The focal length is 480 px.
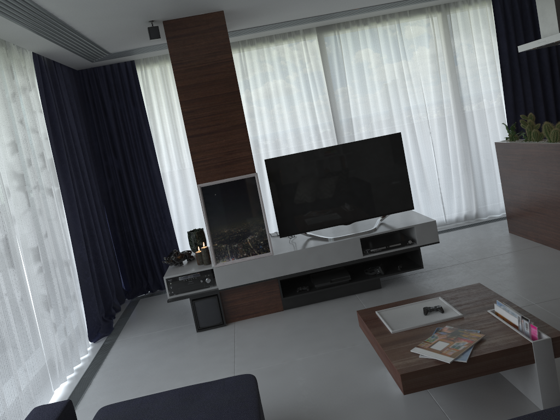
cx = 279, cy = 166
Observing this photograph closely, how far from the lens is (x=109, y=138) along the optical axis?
5.23 metres

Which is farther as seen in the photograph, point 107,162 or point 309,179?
point 107,162

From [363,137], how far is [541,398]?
3673 mm

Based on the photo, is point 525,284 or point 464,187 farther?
point 464,187

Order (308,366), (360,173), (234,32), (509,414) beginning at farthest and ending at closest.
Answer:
(234,32) → (360,173) → (308,366) → (509,414)

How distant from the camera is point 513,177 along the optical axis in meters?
4.76

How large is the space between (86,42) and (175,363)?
2.68 m

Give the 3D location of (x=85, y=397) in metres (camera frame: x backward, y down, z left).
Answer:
(-3.26, 1.56, 1.31)

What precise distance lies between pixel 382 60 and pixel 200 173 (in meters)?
2.69

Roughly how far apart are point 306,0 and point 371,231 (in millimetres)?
2053

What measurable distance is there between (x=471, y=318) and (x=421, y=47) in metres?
3.76

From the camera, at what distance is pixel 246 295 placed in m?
4.08

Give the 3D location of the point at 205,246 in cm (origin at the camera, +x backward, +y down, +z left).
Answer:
(-414, 69, 64)

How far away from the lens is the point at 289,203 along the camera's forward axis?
4.21 meters

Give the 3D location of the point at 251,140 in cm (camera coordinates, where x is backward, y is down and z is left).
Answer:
(-553, -30, 33)

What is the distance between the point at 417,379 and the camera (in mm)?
2189

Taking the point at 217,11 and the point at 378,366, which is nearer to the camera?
the point at 378,366

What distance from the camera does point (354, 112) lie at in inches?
219

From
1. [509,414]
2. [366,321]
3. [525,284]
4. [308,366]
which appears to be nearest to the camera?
[509,414]

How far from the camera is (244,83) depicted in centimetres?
542

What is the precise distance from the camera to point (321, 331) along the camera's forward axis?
3.57 metres

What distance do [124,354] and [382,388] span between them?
2.16 meters

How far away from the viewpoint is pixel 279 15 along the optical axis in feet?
14.6
